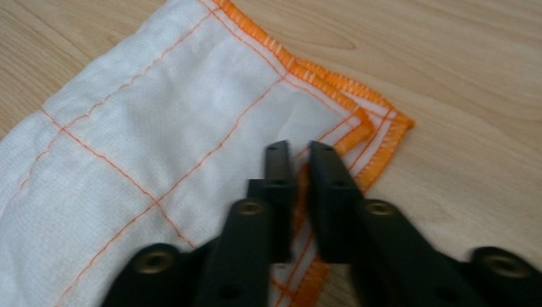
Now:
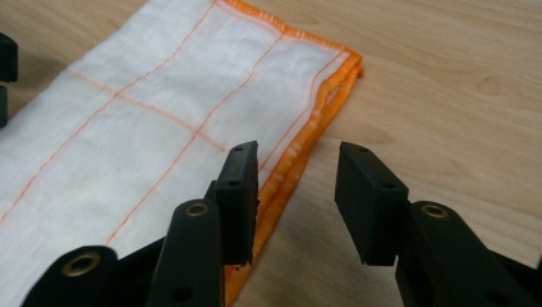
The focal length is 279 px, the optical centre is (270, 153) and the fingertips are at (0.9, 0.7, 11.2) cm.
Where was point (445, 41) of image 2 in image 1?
[519, 79]
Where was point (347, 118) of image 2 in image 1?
[392, 182]
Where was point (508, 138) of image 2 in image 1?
out of view
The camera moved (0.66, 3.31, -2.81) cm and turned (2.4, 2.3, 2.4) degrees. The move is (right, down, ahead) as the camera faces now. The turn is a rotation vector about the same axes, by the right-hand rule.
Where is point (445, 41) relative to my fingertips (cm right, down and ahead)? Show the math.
In image 1: (519, 79)
Lens distortion: small
Corrected for the turn = (519, 79) rotated by (-2.4, -2.3, -2.4) degrees = (494, 84)
Parallax in x = 494 - 445 = 49 px
Pixels from centre = 494 - 270 = 224 px
Depth = (focal length * move right - pixels from centre * move ahead) / parallax = (279 * 0.66 - 224 * (-2.81)) / 49 = (184.14 - (-629.44)) / 49 = 813.58 / 49 = 16.6 cm
Right of the camera = (x - centre x) * depth / focal length = (445 - 270) * 16.6 / 279 = 10.4 cm
Down from the camera = (y - centre y) * depth / focal length = (41 - 153) * 16.6 / 279 = -6.7 cm
From the fingertips = (right, down, depth) - fingertips = (10.4, -6.7, 16.6) - (0.9, 0.7, 11.2) = (9.5, -7.4, 5.4) cm
Between the fingers? no
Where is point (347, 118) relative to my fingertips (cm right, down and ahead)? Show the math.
In image 1: (392, 182)
Lens distortion: small
Corrected for the turn = (392, 182) rotated by (-2.4, -2.3, -2.4) degrees = (381, 188)
Parallax in y = 188 - 118 = 70 px
Pixels from centre = 188 - 153 = 35 px
Depth = (focal length * move down - pixels from centre * move ahead) / parallax = (279 * 3.31 - 35 * (-2.81)) / 70 = (923.49 - (-98.35)) / 70 = 1021.84 / 70 = 14.6 cm
Right of the camera = (x - centre x) * depth / focal length = (347 - 270) * 14.6 / 279 = 4.0 cm
Down from the camera = (y - centre y) * depth / focal length = (118 - 153) * 14.6 / 279 = -1.8 cm
From the fingertips = (right, down, depth) - fingertips = (4.0, -1.8, 14.6) - (0.9, 0.7, 11.2) = (3.1, -2.5, 3.4) cm
Between the fingers? no
